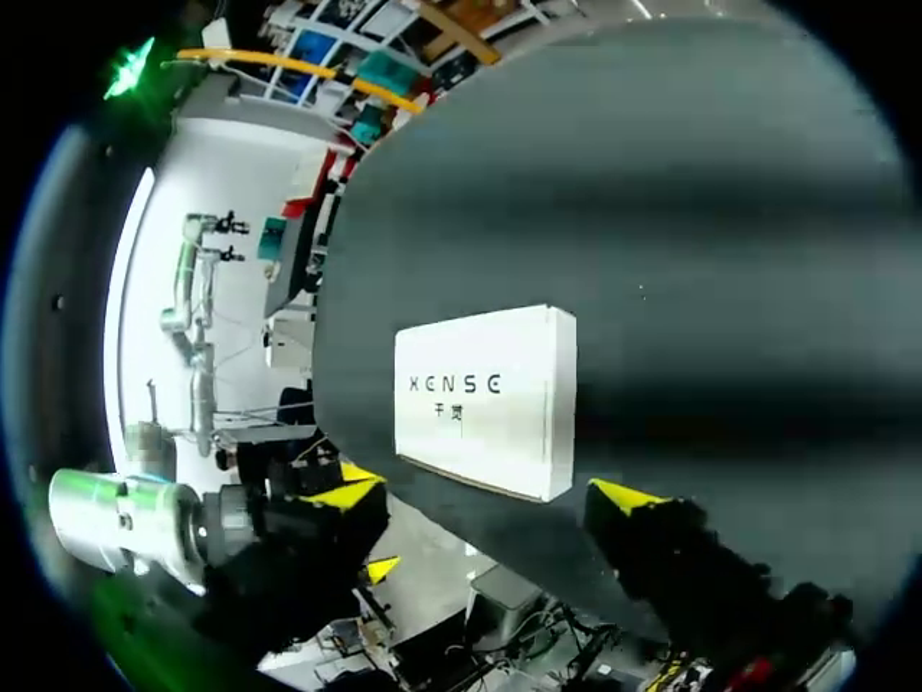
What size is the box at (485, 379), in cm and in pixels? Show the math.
True size ~ 14.9 cm
Edge pixels: (485, 313), (485, 488)
Apparent size = 488 - 313 = 175 px
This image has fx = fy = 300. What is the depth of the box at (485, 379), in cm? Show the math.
Depth = focal length * true size / apparent size = 300 * 14.9 / 175 = 25.5 cm
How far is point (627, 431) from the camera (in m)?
0.206
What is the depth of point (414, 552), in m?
1.695
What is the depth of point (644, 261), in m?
0.197
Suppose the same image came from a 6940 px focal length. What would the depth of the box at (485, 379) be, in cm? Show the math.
Depth = focal length * true size / apparent size = 6940 * 14.9 / 175 = 590.9 cm
